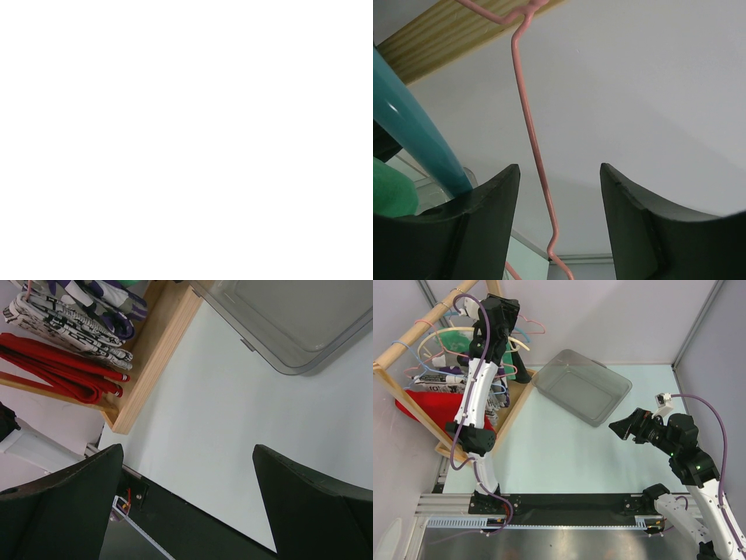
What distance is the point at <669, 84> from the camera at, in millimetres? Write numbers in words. Three hundred thirty-seven millimetres.
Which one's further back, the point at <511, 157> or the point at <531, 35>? The point at <511, 157>.
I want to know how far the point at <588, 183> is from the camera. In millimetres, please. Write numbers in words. Five hundred thirty-eight millimetres.
